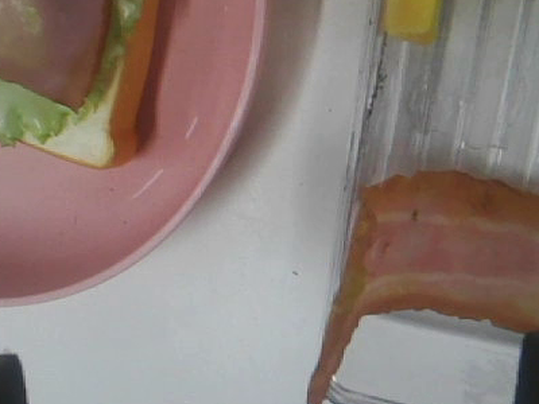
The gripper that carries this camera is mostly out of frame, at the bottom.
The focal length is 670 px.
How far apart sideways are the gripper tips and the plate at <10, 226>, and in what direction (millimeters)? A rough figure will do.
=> left by 87
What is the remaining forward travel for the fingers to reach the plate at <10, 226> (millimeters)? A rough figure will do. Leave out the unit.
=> 126
